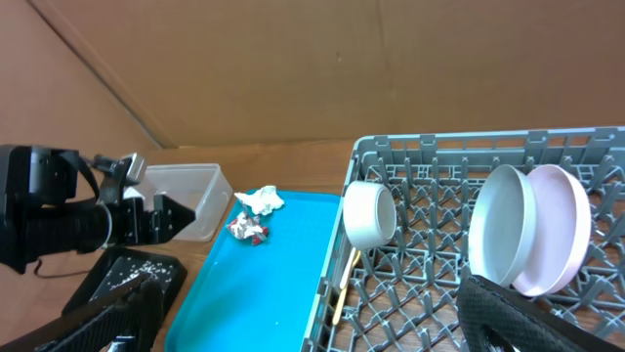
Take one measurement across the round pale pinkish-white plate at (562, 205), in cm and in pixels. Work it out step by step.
True size ~ 15.5 cm
Edges: (546, 293), (564, 170)
Size in the image = sqrt((564 - 546)**2 + (293 - 170)**2) = 124 px
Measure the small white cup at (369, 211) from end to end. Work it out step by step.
True size ~ 10.3 cm
Edges: (369, 182), (369, 247)
Size in the image = 247 - 182 = 65 px
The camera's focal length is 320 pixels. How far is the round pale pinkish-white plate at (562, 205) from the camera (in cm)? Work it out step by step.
Distance from the camera = focal length * true size / size in the image = 320 * 15.5 / 124 = 40.0 cm
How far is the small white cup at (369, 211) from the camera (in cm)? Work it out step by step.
Distance from the camera = focal length * true size / size in the image = 320 * 10.3 / 65 = 50.7 cm
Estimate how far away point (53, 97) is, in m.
0.897
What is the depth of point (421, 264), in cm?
56.6
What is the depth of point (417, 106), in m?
0.726
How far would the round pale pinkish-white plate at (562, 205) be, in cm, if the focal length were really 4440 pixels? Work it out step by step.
Distance from the camera = focal length * true size / size in the image = 4440 * 15.5 / 124 = 555.0 cm
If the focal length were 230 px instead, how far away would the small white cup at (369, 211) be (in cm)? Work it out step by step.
Distance from the camera = focal length * true size / size in the image = 230 * 10.3 / 65 = 36.4 cm
